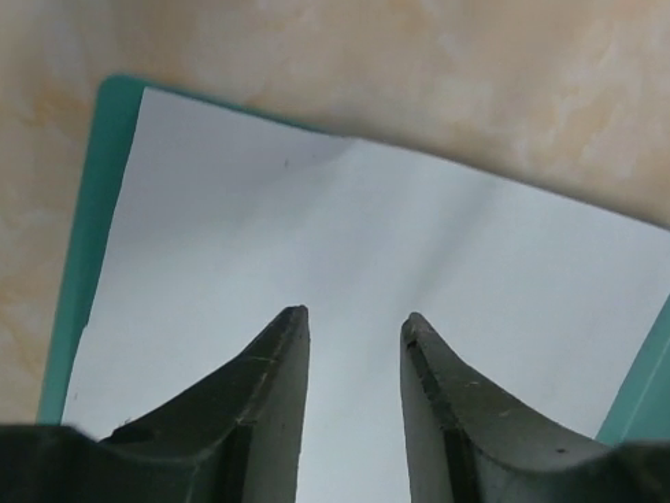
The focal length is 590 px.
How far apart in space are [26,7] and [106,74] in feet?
0.077

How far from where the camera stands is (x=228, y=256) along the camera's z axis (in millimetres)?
189

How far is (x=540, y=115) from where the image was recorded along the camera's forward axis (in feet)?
0.675

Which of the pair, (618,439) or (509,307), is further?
(618,439)

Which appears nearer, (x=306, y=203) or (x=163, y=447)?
(x=163, y=447)

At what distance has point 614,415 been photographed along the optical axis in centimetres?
27.5

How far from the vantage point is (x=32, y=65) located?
0.154 metres

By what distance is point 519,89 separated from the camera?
200 mm

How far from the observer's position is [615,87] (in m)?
0.211

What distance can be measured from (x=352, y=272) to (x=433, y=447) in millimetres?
121

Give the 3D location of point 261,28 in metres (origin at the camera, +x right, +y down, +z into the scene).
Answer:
(-0.021, -0.063, 0.168)

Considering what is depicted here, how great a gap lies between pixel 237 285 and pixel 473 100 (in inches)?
3.89

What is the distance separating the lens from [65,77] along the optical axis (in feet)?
0.516

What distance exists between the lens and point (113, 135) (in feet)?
0.544

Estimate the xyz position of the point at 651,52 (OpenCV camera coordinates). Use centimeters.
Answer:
(11.5, -7.2, 21.1)

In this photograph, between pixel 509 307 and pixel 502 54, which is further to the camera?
pixel 509 307

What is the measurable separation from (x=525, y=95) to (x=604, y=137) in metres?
0.041

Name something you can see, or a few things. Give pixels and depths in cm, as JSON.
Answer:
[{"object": "sheet", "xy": [374, 237], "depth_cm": 20.2}]
